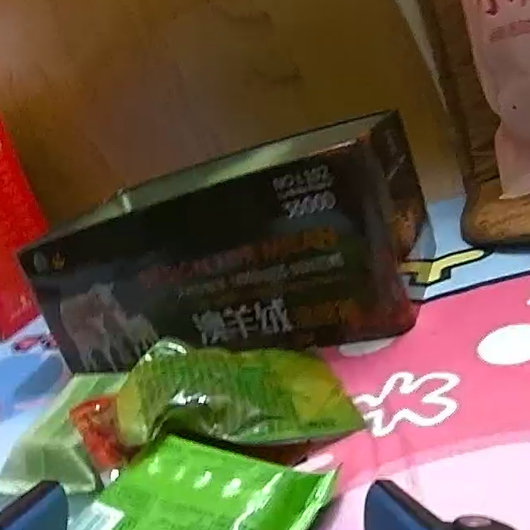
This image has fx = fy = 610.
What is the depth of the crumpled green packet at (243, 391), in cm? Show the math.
Physical span ≈ 8.1 cm
Edges: (116, 393), (343, 390)
Apparent span = √((343 - 116)² + (393 - 390)²) = 227 px
Depth = focal length · physical span / apparent span = 610 · 8.1 / 227 = 21.8 cm
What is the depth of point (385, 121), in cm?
25.1
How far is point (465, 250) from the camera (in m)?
0.289
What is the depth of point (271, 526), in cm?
14.9
